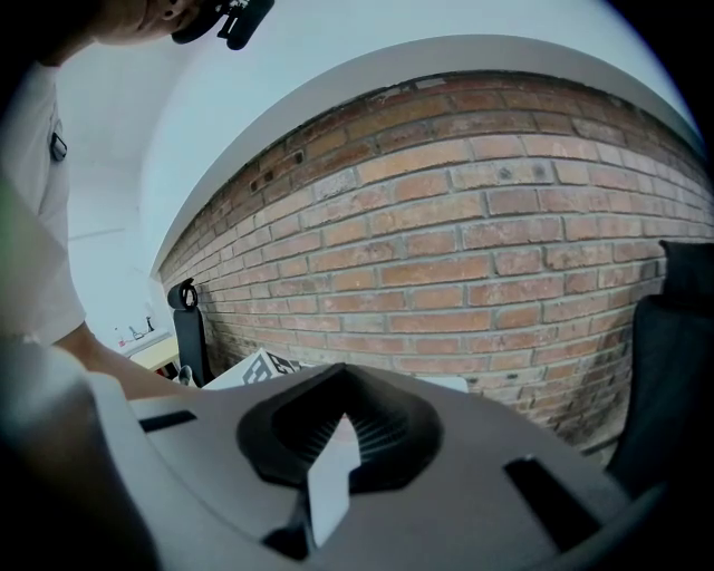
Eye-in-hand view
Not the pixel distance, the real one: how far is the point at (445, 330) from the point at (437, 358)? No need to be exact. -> Around 0.08 m.
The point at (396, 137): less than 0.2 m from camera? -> No.
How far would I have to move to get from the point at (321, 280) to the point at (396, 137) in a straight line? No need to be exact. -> Around 0.38 m.
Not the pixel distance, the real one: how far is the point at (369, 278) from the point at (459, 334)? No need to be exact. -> Around 0.24 m.
